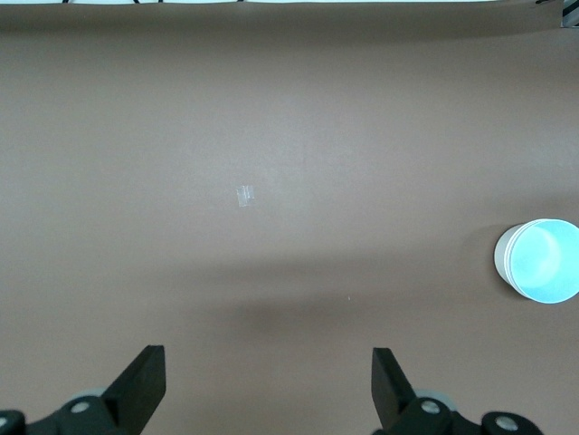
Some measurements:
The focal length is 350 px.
Q: At which pixel can you see a blue bowl, and how far away, in centimetres?
A: (541, 264), 53.2 cm
Q: Tell me if the white bowl seen at (500, 257) is beyond 20 cm from the camera.
A: yes
